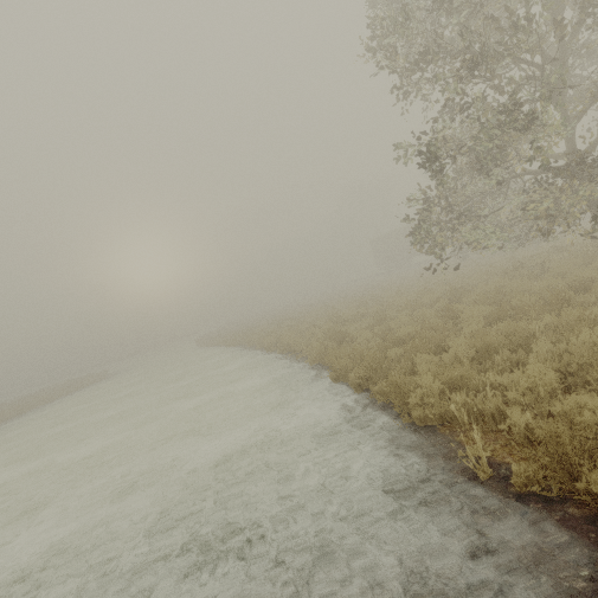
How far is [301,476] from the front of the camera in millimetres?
5287

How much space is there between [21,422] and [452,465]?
25.9 metres

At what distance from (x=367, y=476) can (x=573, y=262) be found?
11208 mm

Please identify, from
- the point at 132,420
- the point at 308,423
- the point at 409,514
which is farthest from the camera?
the point at 132,420

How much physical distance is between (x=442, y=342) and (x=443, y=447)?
3.73 m

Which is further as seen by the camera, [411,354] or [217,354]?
[217,354]

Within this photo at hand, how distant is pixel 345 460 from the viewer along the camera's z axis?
5.32m

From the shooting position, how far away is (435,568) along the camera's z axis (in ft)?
9.61

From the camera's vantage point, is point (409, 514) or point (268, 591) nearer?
point (268, 591)

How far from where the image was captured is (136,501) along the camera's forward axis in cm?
633

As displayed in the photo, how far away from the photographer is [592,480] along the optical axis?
2.61 m

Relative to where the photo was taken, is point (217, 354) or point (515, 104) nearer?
point (515, 104)

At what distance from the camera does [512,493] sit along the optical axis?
133 inches

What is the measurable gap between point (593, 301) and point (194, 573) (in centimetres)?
848

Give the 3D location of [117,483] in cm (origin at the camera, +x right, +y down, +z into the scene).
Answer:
(-366, 376, 751)

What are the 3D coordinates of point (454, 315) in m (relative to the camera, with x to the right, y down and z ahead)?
(4.15, 0.47, 10.06)

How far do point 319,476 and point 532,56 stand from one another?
10126mm

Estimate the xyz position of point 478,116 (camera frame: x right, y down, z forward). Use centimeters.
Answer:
(422, -424, 909)

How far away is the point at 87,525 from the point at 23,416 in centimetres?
2409

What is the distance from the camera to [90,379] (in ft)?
110

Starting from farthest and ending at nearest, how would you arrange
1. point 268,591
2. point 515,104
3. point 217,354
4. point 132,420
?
point 217,354, point 132,420, point 515,104, point 268,591

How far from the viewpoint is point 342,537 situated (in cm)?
370
